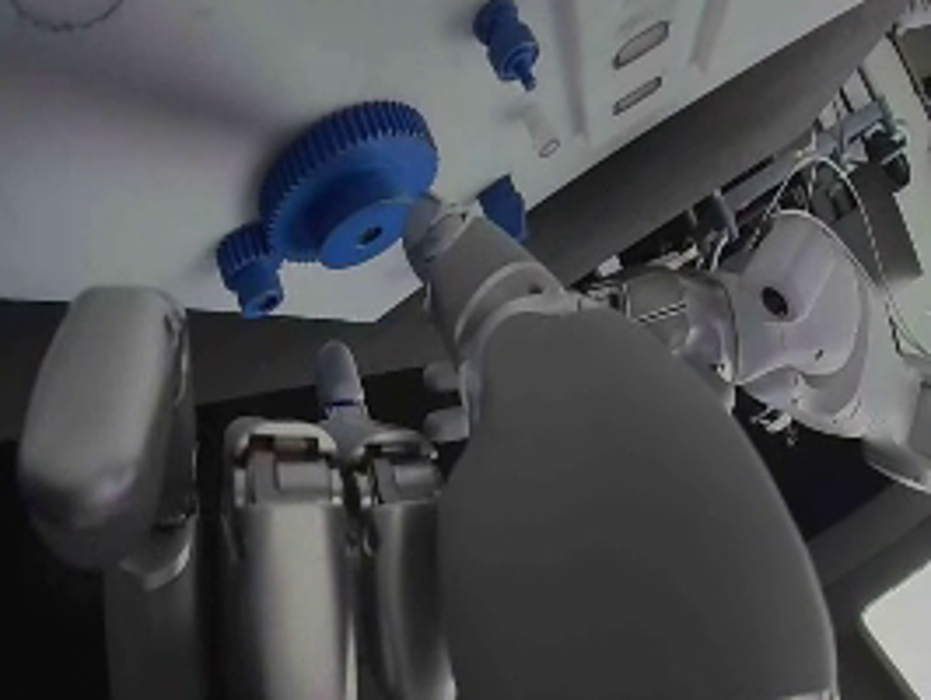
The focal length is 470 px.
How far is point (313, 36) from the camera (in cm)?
9.4
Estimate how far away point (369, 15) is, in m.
0.098
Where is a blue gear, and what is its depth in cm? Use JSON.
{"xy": [337, 197], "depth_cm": 13.3}
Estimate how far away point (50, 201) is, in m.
0.082
